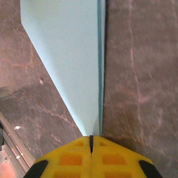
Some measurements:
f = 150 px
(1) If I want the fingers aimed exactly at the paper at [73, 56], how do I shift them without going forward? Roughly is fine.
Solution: 1 centimetre left, 5 centimetres up.
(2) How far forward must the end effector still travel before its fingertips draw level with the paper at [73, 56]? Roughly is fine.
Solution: Around 2 centimetres.
